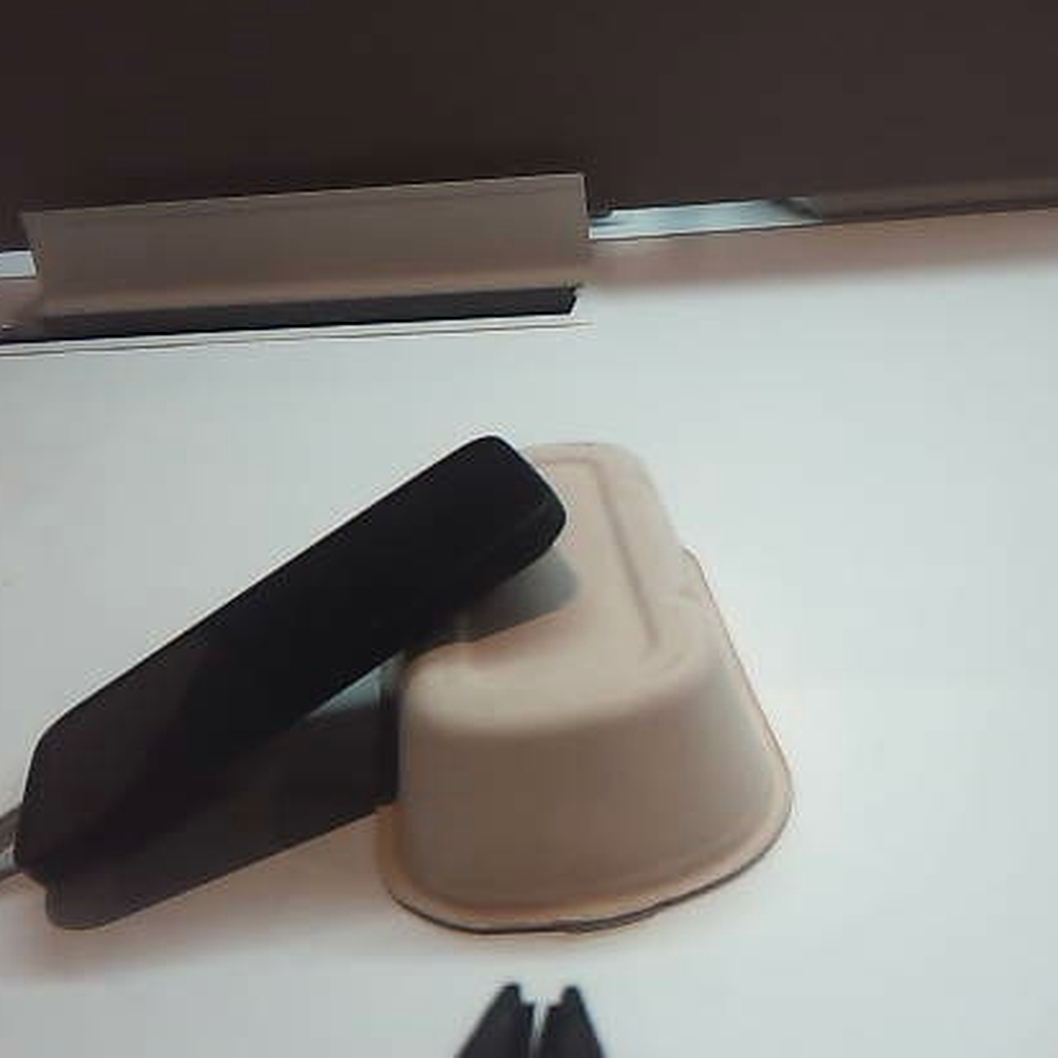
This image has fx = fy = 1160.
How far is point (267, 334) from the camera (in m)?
0.687
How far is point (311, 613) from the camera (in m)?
0.318
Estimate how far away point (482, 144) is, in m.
0.738
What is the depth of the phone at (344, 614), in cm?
30.4
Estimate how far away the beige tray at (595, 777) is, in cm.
29.7
